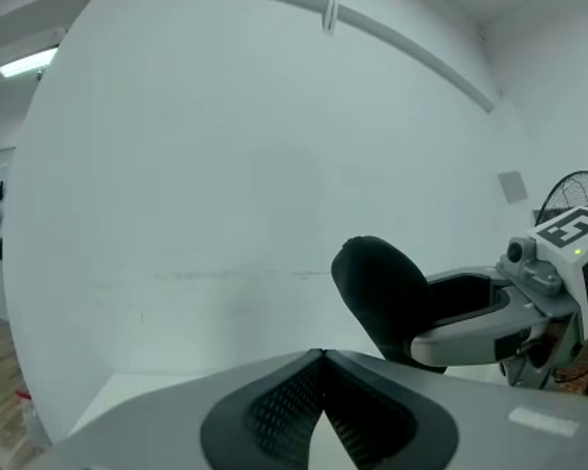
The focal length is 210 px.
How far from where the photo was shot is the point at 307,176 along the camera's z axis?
599mm

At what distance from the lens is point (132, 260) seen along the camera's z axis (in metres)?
0.470

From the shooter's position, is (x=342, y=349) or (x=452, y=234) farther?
(x=452, y=234)

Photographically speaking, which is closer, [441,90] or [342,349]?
[342,349]

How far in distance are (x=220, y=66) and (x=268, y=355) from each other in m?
0.862

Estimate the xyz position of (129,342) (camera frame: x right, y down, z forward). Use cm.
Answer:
(-44.4, 27.1, 45.3)

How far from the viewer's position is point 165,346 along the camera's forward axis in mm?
478

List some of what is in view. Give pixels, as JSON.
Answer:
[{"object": "case", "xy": [380, 295]}]

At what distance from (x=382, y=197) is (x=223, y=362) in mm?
706

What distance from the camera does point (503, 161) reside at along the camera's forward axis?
97.9cm

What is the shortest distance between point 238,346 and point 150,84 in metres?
0.778

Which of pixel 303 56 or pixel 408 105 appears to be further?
pixel 408 105

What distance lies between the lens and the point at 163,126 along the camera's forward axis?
499 millimetres

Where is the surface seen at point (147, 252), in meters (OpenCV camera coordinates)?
(-0.367, 0.038, 0.482)

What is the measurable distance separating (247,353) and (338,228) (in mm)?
444

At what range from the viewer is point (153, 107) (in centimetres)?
49.2

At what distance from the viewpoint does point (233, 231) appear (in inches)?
21.23

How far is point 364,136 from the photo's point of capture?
66.1 centimetres
